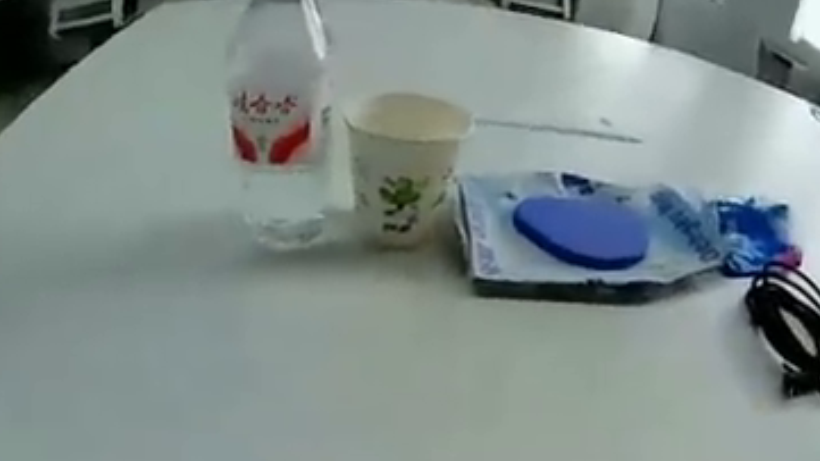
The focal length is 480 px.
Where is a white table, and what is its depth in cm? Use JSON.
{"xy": [355, 403], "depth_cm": 22.1}
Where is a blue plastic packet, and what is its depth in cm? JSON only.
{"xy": [757, 235], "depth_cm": 36.7}
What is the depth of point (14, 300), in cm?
22.9
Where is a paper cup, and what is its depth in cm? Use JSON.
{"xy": [403, 166], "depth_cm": 25.4}
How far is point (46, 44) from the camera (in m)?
1.972
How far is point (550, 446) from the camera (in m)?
0.215
